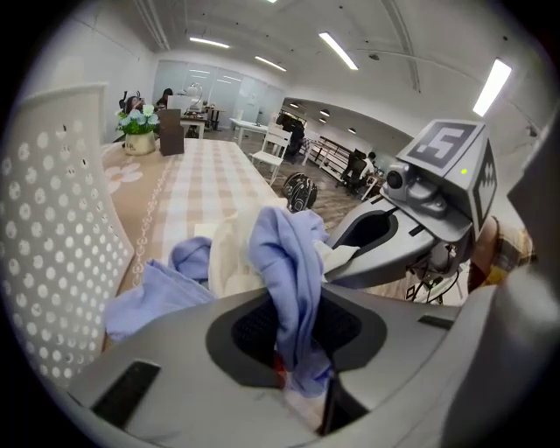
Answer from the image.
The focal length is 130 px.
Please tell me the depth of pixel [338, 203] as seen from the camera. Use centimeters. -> 245.4
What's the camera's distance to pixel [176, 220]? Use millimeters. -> 197
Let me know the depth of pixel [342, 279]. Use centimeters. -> 10.3
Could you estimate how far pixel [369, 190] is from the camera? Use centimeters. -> 322.5
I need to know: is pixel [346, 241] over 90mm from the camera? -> yes
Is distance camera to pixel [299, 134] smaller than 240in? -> yes
